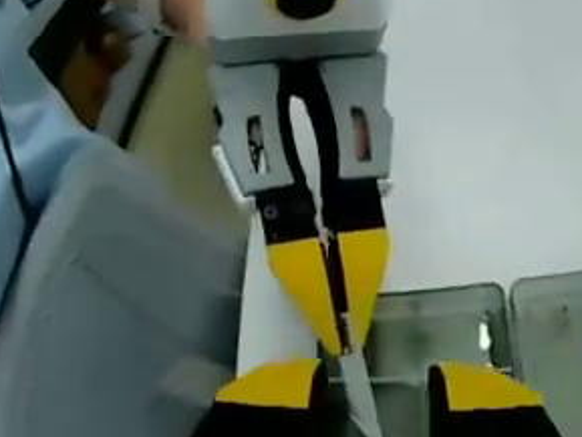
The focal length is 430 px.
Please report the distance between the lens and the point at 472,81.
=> About 0.364 metres.
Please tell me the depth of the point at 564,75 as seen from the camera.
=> About 0.329 metres.
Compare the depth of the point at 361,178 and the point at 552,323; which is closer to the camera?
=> The point at 361,178.
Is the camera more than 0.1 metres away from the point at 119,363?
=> Yes.
